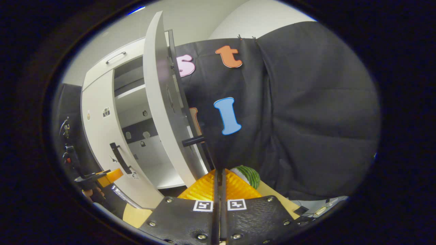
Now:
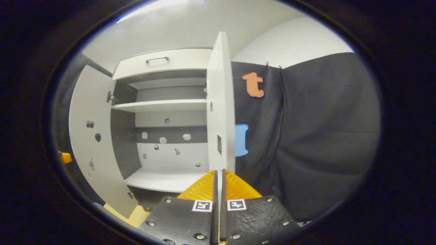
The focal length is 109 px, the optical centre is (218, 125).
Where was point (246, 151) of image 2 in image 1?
[238, 126]
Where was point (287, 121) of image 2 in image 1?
[275, 87]
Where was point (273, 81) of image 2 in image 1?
[249, 50]
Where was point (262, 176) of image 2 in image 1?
[265, 150]
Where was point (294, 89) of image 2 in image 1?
[273, 53]
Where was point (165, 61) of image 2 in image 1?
[122, 56]
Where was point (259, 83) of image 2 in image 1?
[234, 54]
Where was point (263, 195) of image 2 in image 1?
[272, 170]
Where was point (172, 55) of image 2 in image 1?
[130, 48]
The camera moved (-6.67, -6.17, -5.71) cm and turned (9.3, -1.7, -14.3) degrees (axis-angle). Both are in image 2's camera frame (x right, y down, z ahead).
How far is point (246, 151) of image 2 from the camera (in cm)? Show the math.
Same point in image 1: (238, 126)
Lens distortion: too large to triangulate
Depth by eye: about 84.3 cm
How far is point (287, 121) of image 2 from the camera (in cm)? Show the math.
Same point in image 1: (275, 87)
Lens distortion: too large to triangulate
Depth by eye: about 80.9 cm
